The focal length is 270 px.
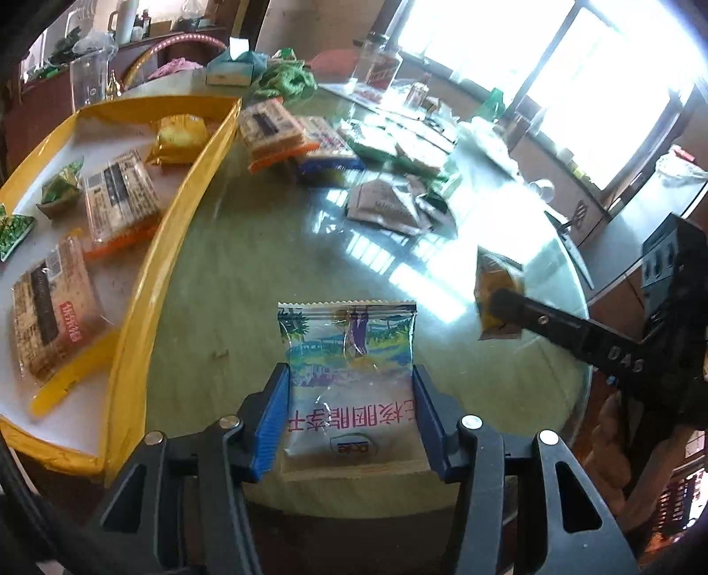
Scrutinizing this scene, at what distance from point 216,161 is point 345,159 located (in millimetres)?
124

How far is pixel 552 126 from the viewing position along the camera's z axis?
99.7 centimetres

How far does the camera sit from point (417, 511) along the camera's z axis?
0.140 metres

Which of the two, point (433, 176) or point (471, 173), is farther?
point (471, 173)

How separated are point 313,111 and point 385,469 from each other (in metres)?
0.450

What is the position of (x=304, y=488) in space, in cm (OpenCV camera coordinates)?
(-2.7, 11.2, 13.2)

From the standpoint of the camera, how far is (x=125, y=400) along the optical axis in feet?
0.240

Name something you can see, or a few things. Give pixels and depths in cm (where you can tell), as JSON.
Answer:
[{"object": "clear jug", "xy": [89, 84]}, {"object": "yellow tray", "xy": [177, 239], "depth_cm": 12.6}, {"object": "pale blue-and-white snack packet", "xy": [349, 380], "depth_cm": 11.1}]

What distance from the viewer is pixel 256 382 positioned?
6.21 inches

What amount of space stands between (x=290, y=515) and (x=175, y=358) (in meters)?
0.119

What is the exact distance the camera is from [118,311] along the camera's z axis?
0.352 ft

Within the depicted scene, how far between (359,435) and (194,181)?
16.4 centimetres

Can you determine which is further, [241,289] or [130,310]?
[241,289]

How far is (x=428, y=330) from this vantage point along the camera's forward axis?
22.9 centimetres

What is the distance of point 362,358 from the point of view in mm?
116

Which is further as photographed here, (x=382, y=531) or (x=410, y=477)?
(x=410, y=477)

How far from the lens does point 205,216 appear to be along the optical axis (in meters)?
0.208

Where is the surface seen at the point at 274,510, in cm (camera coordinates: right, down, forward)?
(-4.4, 12.1, 11.7)
